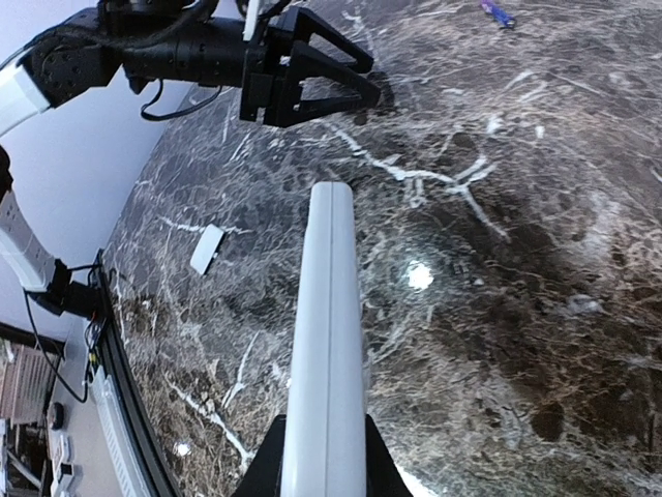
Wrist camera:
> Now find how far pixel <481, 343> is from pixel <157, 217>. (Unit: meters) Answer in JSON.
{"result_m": 0.491}
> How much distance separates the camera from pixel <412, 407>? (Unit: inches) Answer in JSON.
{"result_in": 6.6}
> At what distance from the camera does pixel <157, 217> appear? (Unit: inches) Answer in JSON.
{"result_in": 20.0}
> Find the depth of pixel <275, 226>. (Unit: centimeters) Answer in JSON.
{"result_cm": 29.7}
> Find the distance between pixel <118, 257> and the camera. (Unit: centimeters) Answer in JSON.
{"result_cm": 60.0}
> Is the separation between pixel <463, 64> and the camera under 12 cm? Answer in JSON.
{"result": false}
